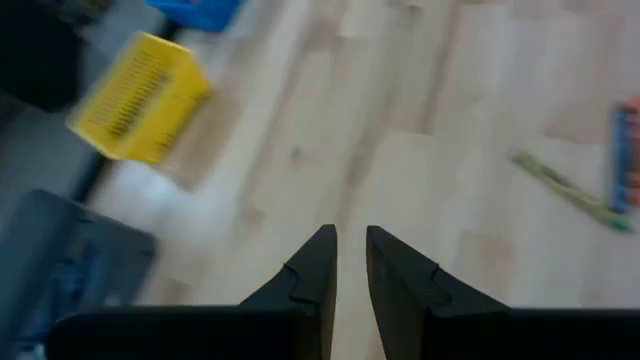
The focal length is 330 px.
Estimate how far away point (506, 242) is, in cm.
24.9
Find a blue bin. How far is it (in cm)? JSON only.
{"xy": [210, 16], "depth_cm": 42.4}
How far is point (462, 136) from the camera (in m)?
0.290
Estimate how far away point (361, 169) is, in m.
0.311
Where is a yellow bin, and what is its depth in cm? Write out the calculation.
Location: (143, 79)
Edge pixels: (108, 73), (181, 128)
Size in pixels = sqrt((181 - 108)**2 + (128 - 73)**2) = 91 px
Actual size ~ 12.1 cm
Distance from the camera = focal length * actual size / size in pixels = 330 * 12.1 / 91 = 43.9 cm
